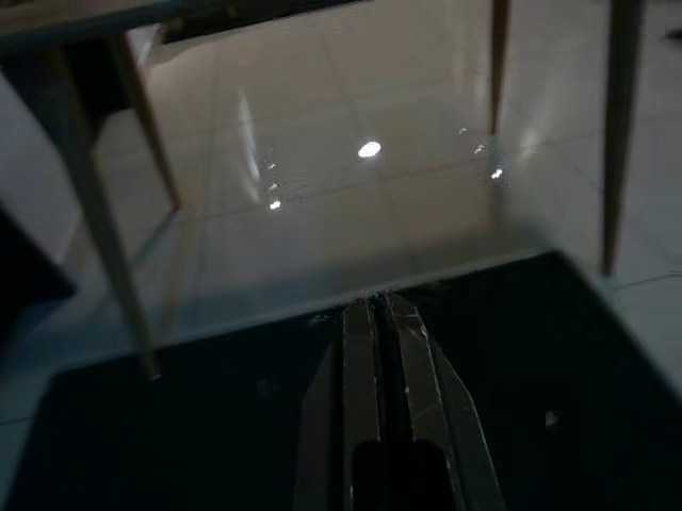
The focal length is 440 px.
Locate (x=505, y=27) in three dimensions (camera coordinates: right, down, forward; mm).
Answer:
(390, -555, 1071)

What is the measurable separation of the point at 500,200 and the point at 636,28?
53.6 cm

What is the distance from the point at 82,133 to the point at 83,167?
52mm

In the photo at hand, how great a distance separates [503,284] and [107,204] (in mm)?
795

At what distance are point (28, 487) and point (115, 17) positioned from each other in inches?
33.56

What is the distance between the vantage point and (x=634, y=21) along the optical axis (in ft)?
2.192

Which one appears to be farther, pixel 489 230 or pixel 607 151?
pixel 489 230

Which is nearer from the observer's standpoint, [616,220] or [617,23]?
[617,23]

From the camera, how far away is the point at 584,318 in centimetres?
89.2

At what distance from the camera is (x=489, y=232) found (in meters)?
1.097

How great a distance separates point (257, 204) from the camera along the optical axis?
1.294 m

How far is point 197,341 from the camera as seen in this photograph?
98.0 cm

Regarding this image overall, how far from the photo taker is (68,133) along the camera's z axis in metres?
0.617

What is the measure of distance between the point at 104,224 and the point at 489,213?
2.888 ft

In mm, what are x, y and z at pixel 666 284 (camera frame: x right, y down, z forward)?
(680, 66, 932)

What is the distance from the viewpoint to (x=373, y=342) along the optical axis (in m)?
0.088

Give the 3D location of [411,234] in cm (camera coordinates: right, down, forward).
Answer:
(16.9, -4.9, 112.7)

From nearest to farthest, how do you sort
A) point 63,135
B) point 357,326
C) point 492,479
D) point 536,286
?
point 492,479 < point 357,326 < point 63,135 < point 536,286

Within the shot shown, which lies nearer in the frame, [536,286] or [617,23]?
[617,23]

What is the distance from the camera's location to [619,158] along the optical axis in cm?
80.7

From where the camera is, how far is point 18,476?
0.840m

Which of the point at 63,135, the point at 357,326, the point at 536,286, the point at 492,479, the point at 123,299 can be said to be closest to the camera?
the point at 492,479

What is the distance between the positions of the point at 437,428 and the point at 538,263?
3.363ft
